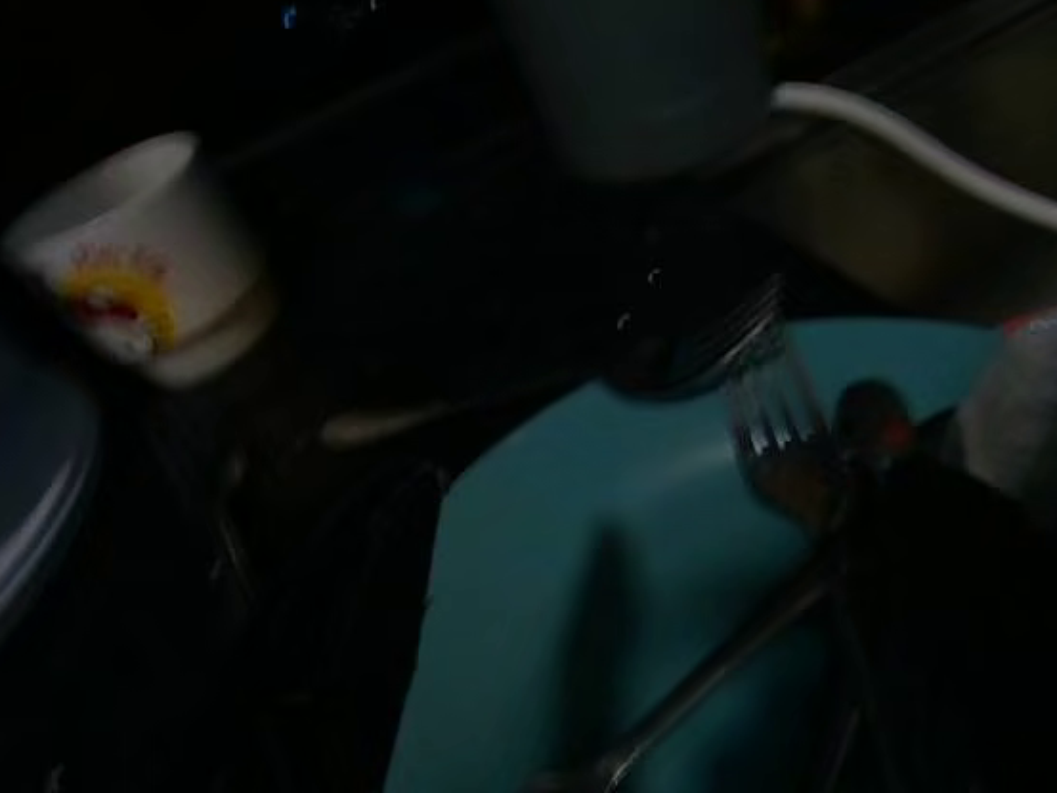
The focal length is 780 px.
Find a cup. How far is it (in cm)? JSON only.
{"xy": [146, 258], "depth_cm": 29.5}
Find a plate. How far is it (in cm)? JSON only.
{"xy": [608, 545], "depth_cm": 19.9}
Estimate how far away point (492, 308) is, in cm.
31.3
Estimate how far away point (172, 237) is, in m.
0.30
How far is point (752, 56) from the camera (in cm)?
34.2
